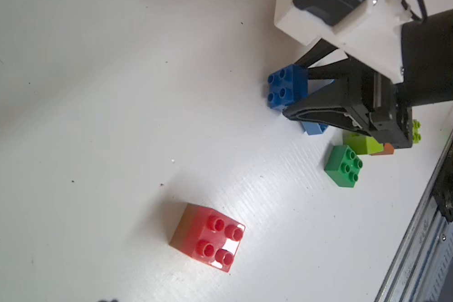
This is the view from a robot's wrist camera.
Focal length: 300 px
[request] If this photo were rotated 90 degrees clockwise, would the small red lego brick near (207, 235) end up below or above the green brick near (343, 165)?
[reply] Above.
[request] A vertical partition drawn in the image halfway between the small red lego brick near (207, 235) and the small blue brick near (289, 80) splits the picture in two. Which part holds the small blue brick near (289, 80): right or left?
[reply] Right.
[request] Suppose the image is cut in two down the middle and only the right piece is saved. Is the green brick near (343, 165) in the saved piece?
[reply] Yes.
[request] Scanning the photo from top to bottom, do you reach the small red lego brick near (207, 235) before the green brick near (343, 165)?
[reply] No.
